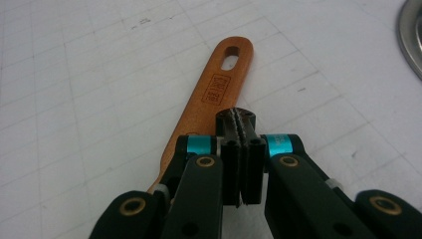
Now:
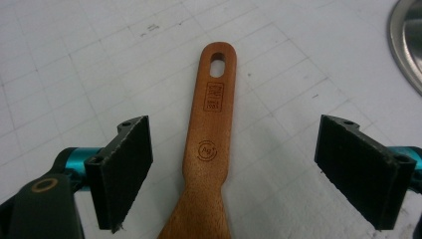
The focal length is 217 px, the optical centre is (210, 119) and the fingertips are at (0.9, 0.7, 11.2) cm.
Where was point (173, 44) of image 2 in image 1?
[160, 35]
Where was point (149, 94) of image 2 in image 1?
[127, 80]
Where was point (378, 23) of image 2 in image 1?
[386, 16]
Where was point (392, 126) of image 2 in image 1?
[394, 128]
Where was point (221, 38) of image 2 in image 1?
[208, 30]
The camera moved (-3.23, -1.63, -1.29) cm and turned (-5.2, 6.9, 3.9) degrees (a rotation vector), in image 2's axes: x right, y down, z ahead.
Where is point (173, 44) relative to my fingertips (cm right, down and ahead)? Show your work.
Same point in image 1: (160, 35)
Lens distortion: small
Corrected for the turn = (160, 35) rotated by (5.2, -6.9, -3.9) degrees = (122, 13)
Shift in x = 122 - 173 = -51 px
Pixels from centre = 122 - 210 = -88 px
Depth = (focal length * move right - pixels from centre * move ahead) / shift = (217 * (-3.23) - (-88) * (-1.29)) / (-51) = (-700.91 - 113.52) / (-51) = -814.43 / (-51) = 16.0 cm
Right of the camera = (x - centre x) * depth / focal length = (173 - 210) * 16.0 / 217 = -2.7 cm
Down from the camera = (y - centre y) * depth / focal length = (44 - 119) * 16.0 / 217 = -5.5 cm
From the fingertips = (right, down, depth) - fingertips = (-2.7, -5.5, 16.0) - (0.9, 0.7, 11.2) = (-3.6, -6.2, 4.8) cm
Between the fingers? no
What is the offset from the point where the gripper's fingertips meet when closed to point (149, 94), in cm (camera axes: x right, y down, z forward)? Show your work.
Same point in image 1: (127, 80)
Lens distortion: small
Corrected for the turn = (127, 80) rotated by (5.2, -6.9, -3.9) degrees = (90, 64)
Shift in x = 90 - 149 = -59 px
Pixels from centre = 90 - 210 = -120 px
Depth = (focal length * move right - pixels from centre * move ahead) / shift = (217 * (-3.23) - (-120) * (-1.29)) / (-59) = (-700.91 - 154.8) / (-59) = -855.71 / (-59) = 14.5 cm
Right of the camera = (x - centre x) * depth / focal length = (149 - 210) * 14.5 / 217 = -4.1 cm
Down from the camera = (y - centre y) * depth / focal length = (94 - 119) * 14.5 / 217 = -1.7 cm
From the fingertips = (right, down, depth) - fingertips = (-4.1, -1.7, 14.5) - (0.9, 0.7, 11.2) = (-5.0, -2.4, 3.3) cm
Between the fingers? no
